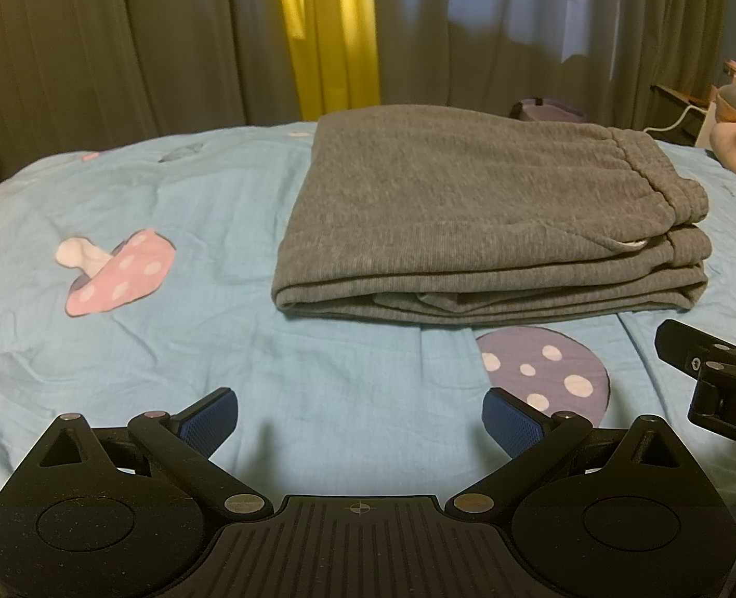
How far into the scene is the point at (481, 102), counting from the camera? [millimetres] Leave out the unit. Answer: 1146
How far into the scene is the light blue sheet at (201, 198), counting from the camera? [millimetres] Leave out the unit. Answer: 359
How far into the scene is the point at (604, 296), counting from the camera? [millimetres] Leave out the unit. Answer: 248
How far into the scene is the point at (270, 337), counting from the camera? [millimetres] Leave out the unit. Answer: 251
How far into the scene is the point at (270, 159), counting from the camera? [millimetres] Leave out the unit. Answer: 399
How far into the scene is the point at (368, 444), counting from the camera? [millimetres] Leave out the unit. Answer: 202
Tell me the distance from the viewpoint to the point at (501, 297). [millimetres] Leave out the unit. Answer: 248
